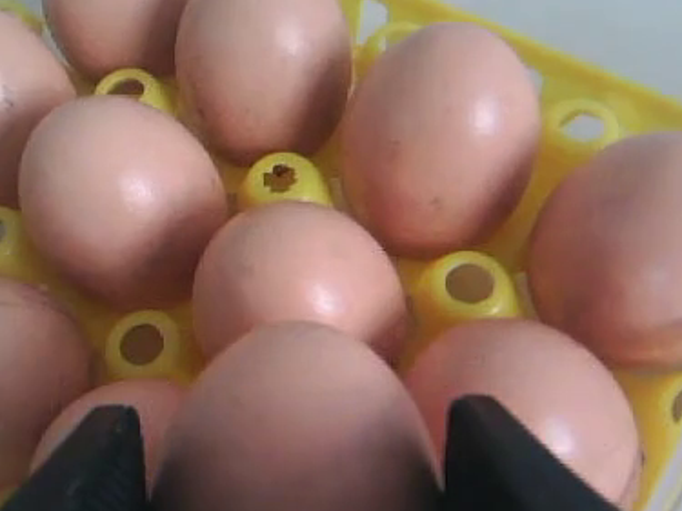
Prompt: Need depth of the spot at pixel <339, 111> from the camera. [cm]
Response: 19.8

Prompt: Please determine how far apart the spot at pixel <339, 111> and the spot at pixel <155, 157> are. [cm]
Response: 4.8

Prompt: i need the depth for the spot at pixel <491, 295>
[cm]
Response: 17.2

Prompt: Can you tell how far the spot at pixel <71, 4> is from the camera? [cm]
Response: 20.2

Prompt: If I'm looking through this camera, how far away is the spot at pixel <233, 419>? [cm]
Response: 10.6

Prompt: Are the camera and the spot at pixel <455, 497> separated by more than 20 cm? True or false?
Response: false

